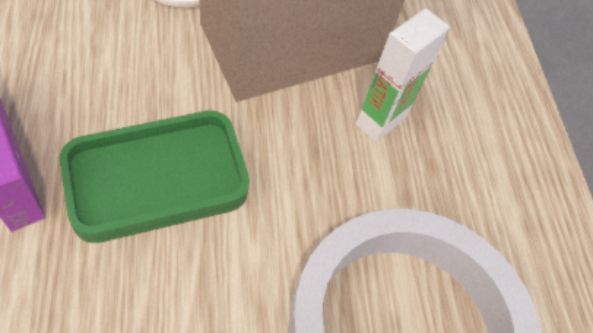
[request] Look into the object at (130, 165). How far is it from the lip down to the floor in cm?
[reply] 0.8
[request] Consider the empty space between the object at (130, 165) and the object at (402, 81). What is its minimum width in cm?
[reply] 6.4
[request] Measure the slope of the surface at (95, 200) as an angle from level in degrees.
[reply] 0
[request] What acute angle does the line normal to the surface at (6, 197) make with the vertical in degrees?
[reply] 90
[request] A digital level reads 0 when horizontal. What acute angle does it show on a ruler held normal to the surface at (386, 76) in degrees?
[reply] 0
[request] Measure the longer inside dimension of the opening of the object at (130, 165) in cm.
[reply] 7.6
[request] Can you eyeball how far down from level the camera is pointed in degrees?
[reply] 60
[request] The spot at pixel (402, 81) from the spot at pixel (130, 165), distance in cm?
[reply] 13.2
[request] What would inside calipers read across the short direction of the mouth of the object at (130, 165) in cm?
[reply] 4.4
